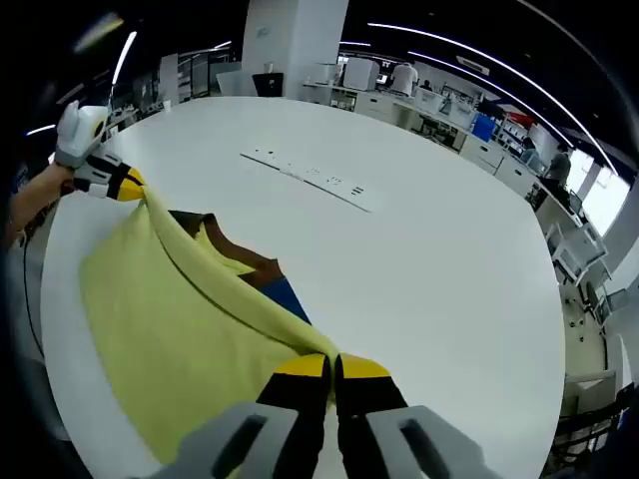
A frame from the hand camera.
Can you tell me which is farther away, the spot at (167, 268) or the spot at (244, 349)? Answer: spot at (167, 268)
Between the spot at (185, 169) and the spot at (464, 388), which is nearer the lens? Answer: spot at (464, 388)
The spot at (309, 248) closer than 43 centimetres to the lens? Answer: Yes.
Estimate how far from the lens the spot at (417, 195) is. Use centimeters. Number only. Answer: 33.9
Determine whether the spot at (466, 234) is positioned at a distance of less than 20 centimetres from the camera. Answer: No.
